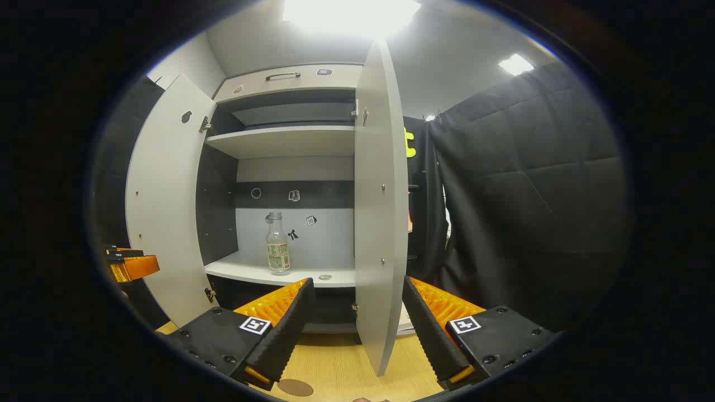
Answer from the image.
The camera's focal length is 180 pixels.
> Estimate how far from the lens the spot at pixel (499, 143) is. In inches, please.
24.0 in
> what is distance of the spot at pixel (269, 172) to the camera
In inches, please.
25.0 in
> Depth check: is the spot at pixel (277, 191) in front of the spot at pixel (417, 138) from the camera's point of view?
yes
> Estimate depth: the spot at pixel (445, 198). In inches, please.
41.2 in
